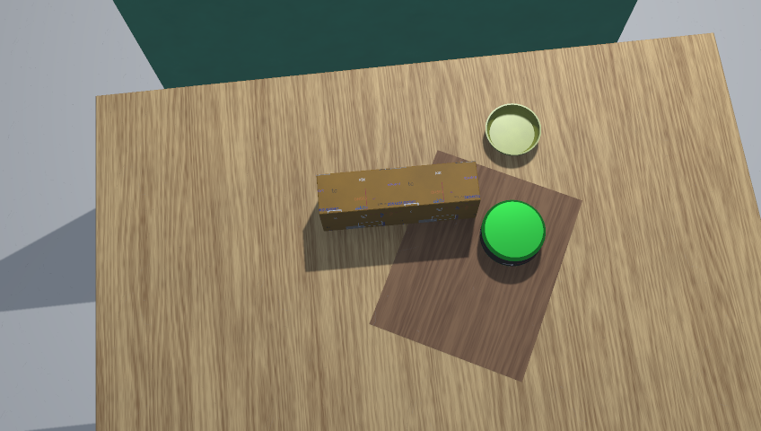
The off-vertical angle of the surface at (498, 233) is 90°.
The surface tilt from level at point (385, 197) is 0°.
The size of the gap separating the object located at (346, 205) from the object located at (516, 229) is 1.1cm.
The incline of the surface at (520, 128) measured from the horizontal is 0°.
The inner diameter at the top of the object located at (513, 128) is 7.4cm.
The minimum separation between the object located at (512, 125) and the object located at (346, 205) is 5.2cm.
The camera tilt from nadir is 18°.
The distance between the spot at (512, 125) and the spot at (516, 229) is 16.6cm.
